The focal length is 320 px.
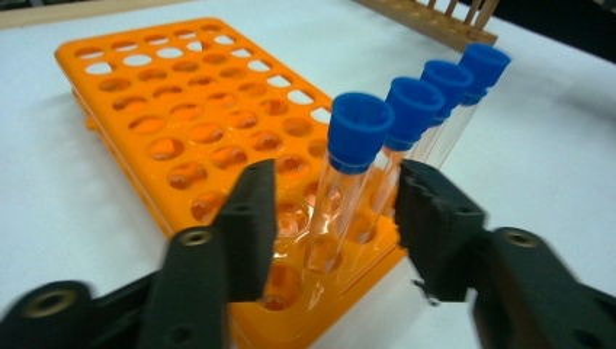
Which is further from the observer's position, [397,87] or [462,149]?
[462,149]

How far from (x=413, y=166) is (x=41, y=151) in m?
0.237

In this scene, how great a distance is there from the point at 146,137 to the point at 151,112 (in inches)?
0.82

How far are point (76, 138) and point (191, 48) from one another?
10.3 centimetres

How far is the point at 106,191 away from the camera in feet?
0.635

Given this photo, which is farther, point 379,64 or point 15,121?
point 379,64

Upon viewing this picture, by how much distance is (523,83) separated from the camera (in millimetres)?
375

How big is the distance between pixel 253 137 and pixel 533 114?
0.312 meters

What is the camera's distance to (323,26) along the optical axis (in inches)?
16.01

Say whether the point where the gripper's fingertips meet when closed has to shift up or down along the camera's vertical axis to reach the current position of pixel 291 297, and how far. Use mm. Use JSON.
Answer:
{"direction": "down", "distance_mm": 40}

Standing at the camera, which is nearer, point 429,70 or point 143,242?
point 429,70

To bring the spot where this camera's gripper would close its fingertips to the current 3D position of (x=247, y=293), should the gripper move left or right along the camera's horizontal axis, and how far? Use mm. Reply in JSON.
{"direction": "left", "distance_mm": 25}

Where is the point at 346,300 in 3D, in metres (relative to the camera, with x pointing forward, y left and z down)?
(0.126, -0.015, 0.050)

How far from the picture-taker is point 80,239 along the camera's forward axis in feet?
0.559

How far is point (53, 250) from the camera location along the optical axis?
6.46 inches

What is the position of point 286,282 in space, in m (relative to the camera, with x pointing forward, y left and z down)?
(0.125, 0.008, 0.043)

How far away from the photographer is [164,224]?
138 mm

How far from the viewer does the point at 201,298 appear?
0.054 meters

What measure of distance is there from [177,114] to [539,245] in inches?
6.90

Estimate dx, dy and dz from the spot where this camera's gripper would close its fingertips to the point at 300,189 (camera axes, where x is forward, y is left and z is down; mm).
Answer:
(38, 13, 0)

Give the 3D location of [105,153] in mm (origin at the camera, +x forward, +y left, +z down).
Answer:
(214, 138, -15)

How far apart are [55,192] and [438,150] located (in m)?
0.214

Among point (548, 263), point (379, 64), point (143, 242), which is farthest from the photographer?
point (379, 64)

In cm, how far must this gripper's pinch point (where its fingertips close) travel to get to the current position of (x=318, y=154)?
6.3

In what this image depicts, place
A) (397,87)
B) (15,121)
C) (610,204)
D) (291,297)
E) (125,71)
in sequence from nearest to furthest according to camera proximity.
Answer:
(397,87)
(291,297)
(125,71)
(15,121)
(610,204)

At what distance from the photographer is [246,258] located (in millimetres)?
78

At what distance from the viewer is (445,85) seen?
0.103m
